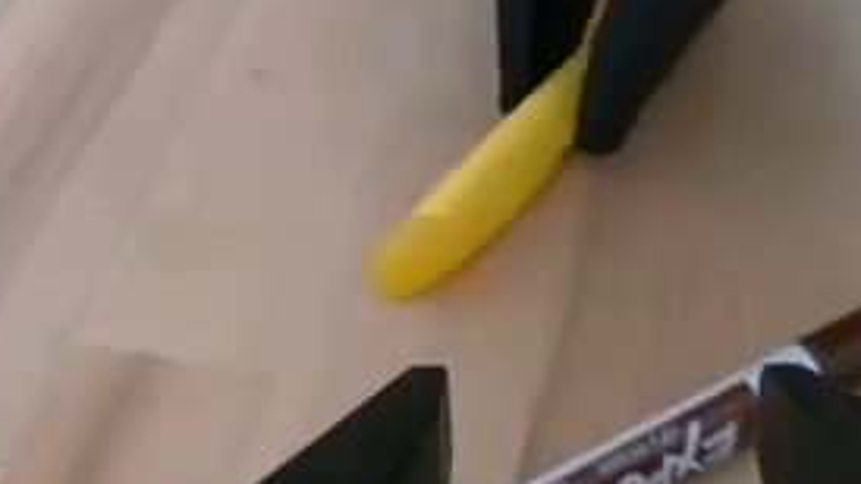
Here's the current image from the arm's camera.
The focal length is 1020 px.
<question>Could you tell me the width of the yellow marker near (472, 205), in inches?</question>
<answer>0.6in</answer>
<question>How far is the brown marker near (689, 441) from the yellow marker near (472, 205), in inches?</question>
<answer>2.3in</answer>
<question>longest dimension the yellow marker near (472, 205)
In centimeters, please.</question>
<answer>5.3cm</answer>
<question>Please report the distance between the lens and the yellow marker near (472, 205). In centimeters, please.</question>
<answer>18.7cm</answer>
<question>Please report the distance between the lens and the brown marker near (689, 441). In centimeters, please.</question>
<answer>15.7cm</answer>
